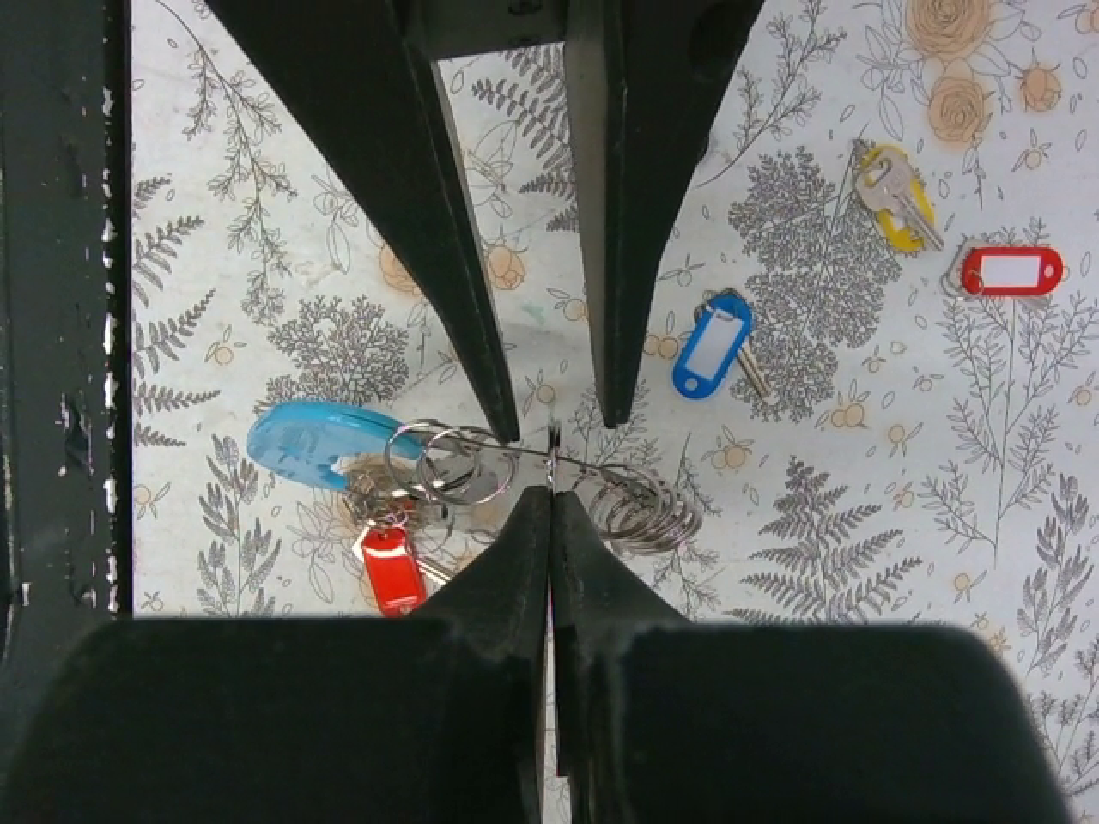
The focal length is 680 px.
Query: Based on the image, is the red tag at x=993, y=270 less than 10 mm across?
a. Yes b. No
Result: b
Query: Is the blue tag at x=723, y=330 less broad than 50 mm?
a. Yes b. No
Result: a
Query: In this photo, with respect to the blue tag at x=723, y=330, does the red tag at x=993, y=270 appear left or right?
a. right b. left
Result: a
